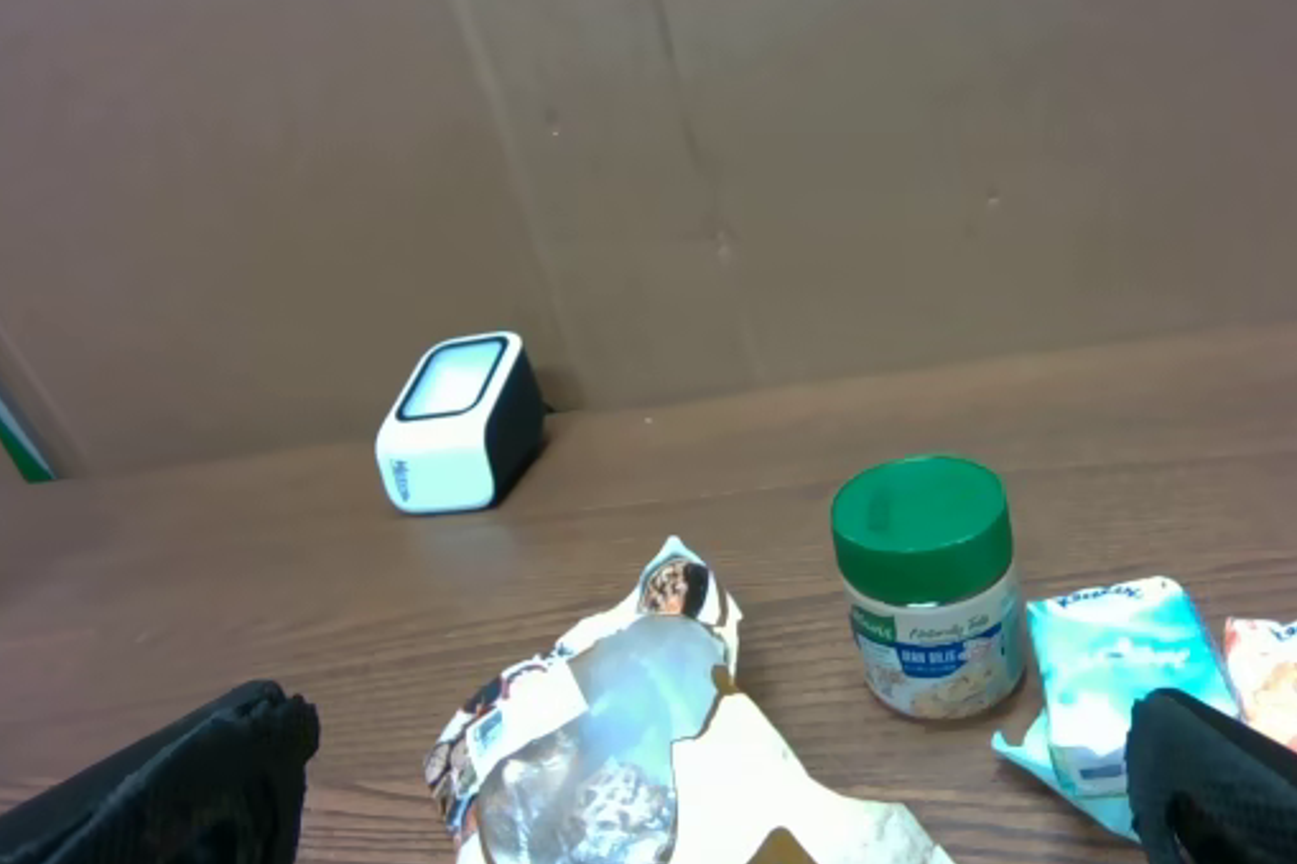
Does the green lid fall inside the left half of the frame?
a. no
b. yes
a
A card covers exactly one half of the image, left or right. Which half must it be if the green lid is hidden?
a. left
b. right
b
